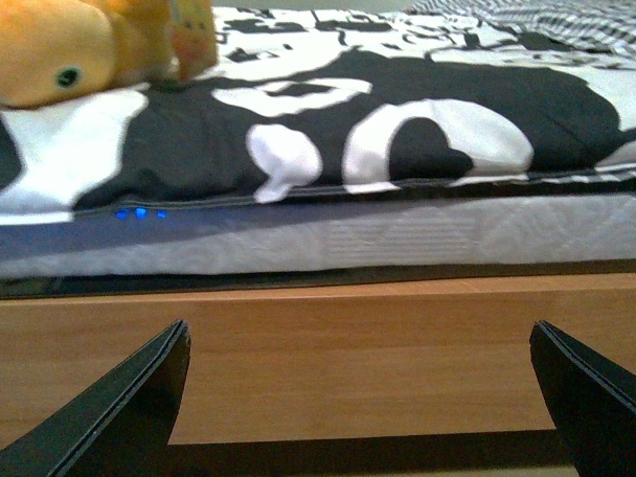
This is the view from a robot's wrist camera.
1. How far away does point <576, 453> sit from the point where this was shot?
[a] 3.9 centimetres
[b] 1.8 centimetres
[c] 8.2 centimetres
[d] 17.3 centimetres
[c]
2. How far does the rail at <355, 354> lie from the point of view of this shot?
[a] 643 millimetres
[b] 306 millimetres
[b]
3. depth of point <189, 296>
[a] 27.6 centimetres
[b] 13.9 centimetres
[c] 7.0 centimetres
[a]
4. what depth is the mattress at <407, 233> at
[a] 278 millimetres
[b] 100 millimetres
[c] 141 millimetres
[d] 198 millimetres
[a]
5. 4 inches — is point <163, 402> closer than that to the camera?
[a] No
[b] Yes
[b]
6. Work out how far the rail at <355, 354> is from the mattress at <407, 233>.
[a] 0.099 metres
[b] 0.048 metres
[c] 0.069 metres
[a]
